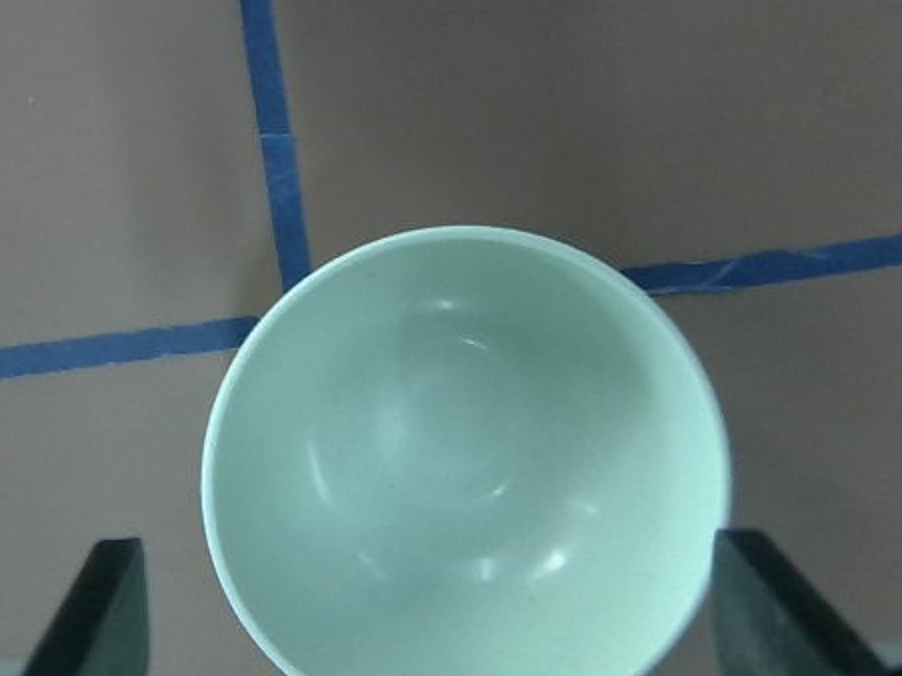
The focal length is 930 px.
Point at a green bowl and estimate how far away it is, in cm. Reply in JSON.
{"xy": [469, 449], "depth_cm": 27.8}
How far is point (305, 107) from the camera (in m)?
0.281
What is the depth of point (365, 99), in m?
0.281
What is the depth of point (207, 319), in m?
0.286
